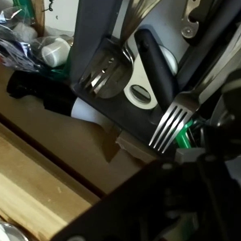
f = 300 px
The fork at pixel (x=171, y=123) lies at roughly 12.6 in from the camera.
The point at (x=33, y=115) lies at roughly 17.7 in from the camera.
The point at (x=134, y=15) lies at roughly 11.5 in from the camera.
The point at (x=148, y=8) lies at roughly 11.0 in from the camera.
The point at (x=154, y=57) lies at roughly 11.8 in from the camera.
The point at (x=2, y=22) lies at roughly 15.3 in from the camera.
